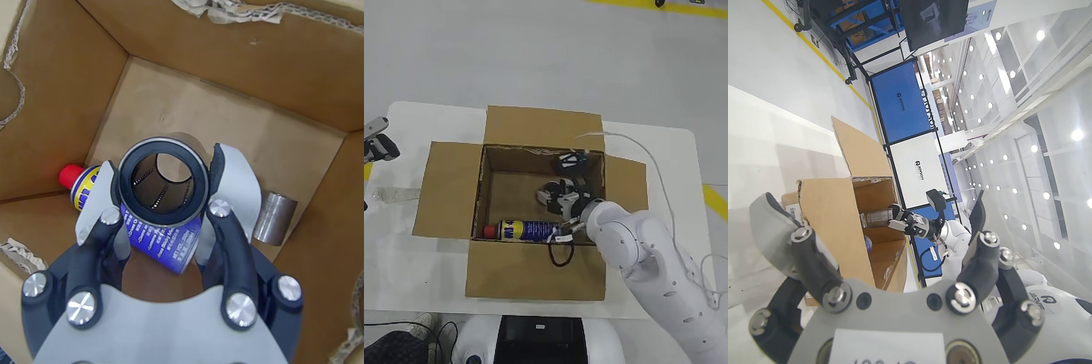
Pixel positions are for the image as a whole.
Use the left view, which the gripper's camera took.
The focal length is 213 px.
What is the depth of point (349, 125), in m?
0.201
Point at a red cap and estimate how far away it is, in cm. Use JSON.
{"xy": [71, 176], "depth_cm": 26.7}
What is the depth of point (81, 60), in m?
0.228
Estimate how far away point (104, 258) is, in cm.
7.9
